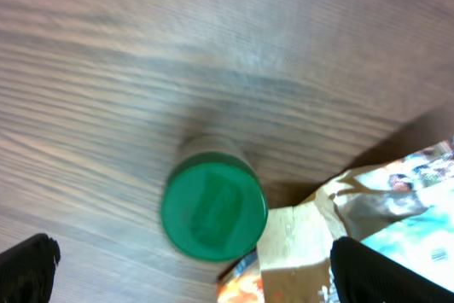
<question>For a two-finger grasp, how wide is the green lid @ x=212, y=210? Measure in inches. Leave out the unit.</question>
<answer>2.5</answer>
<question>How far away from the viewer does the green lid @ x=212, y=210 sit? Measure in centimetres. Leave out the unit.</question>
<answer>16.4</answer>
